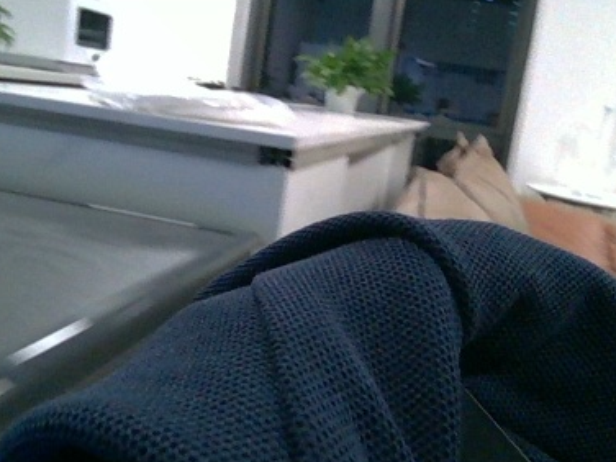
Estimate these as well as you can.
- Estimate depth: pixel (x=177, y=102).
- 0.83 metres
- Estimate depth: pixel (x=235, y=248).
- 0.74 metres
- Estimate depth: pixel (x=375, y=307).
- 0.08 metres
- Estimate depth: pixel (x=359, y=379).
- 0.07 metres
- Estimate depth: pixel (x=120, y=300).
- 0.50 metres
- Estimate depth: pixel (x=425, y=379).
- 0.07 metres
